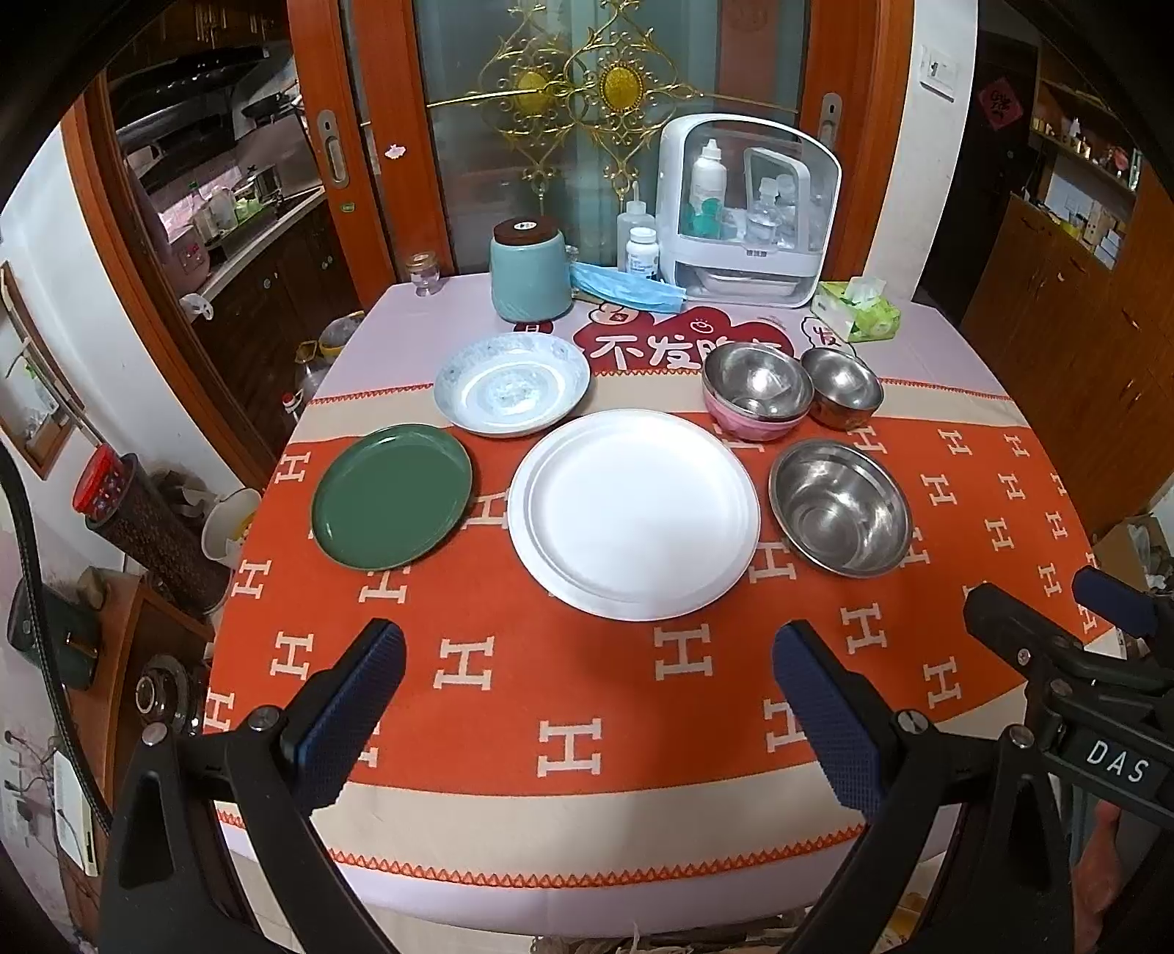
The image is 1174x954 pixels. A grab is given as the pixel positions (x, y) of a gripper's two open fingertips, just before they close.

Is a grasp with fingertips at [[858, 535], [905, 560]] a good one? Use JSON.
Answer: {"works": true}

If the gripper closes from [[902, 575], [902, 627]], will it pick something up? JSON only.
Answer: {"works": false, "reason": "finger_hits_object"}

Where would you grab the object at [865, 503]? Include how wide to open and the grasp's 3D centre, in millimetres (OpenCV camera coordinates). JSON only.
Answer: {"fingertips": [[839, 615], [841, 561]], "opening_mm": 54, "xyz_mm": [220, 77, 339]}

